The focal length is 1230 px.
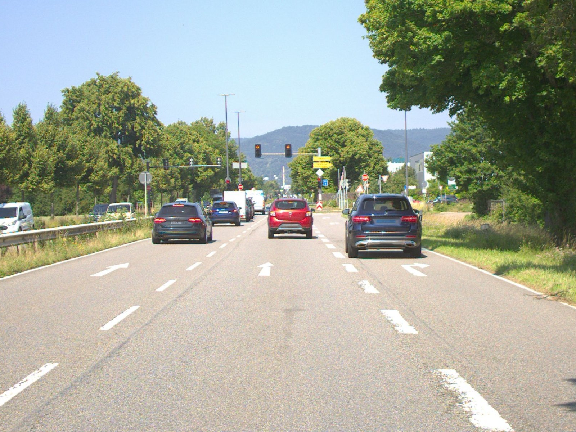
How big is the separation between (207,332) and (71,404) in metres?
4.82

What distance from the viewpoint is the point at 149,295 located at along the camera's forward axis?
19.4 m

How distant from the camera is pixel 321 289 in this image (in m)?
20.4

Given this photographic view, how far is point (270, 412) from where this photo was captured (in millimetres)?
8831

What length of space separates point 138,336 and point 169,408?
4760 millimetres

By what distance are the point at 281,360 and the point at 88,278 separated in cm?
1196

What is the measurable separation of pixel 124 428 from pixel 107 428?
13 centimetres

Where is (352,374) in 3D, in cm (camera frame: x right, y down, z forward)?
(57, 137, 1078)

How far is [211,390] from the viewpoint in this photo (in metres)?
9.76

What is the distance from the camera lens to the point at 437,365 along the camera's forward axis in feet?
37.0

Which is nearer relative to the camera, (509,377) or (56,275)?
(509,377)

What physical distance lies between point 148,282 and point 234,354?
10115 mm

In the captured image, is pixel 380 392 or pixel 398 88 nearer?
pixel 380 392

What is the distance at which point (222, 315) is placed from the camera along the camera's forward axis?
15909 millimetres

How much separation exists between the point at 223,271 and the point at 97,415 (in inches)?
653

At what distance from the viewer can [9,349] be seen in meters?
12.4

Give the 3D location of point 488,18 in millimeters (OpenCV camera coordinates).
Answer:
(5564, -5430, 34134)

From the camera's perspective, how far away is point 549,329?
14.5 meters

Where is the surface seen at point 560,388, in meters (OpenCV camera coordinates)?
(2.20, 1.38, 9.96)

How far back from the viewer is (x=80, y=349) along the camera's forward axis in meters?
12.5

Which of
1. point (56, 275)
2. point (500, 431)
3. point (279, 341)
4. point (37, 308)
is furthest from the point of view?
point (56, 275)

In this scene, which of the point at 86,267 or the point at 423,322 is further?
the point at 86,267

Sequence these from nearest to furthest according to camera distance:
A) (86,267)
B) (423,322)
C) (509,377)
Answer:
(509,377), (423,322), (86,267)
